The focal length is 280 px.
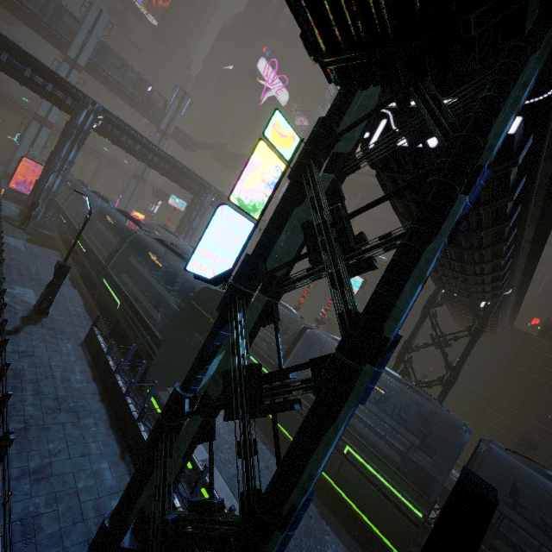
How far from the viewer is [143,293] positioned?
1445 cm

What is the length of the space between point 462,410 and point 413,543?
15765mm

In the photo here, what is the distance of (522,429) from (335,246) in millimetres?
27603

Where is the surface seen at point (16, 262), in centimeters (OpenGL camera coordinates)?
(-1497, 77, -1594)

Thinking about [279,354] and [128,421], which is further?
[128,421]

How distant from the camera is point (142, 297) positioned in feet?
42.6

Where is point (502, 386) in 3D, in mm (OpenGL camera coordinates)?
(18713, -9161, -22812)

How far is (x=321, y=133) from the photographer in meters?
5.27

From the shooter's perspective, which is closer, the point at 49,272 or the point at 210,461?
the point at 210,461

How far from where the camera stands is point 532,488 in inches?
795

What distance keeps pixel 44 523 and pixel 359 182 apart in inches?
1624

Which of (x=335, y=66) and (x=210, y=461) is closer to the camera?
(x=335, y=66)

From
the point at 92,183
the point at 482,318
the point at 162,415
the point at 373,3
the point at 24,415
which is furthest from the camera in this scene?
the point at 92,183

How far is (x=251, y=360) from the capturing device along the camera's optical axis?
16.3 meters

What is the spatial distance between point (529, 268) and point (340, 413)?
13.5 metres

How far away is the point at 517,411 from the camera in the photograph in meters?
21.8

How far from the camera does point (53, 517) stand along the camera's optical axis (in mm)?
5695

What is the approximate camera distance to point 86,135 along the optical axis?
24078mm

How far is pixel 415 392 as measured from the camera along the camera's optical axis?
11.9 m

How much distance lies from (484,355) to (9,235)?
38.4 meters

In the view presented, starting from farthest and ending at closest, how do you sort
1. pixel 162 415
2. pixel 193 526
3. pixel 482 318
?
pixel 482 318, pixel 193 526, pixel 162 415

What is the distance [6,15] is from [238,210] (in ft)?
322

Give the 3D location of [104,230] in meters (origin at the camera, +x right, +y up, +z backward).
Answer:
(-11.67, 3.09, -18.81)
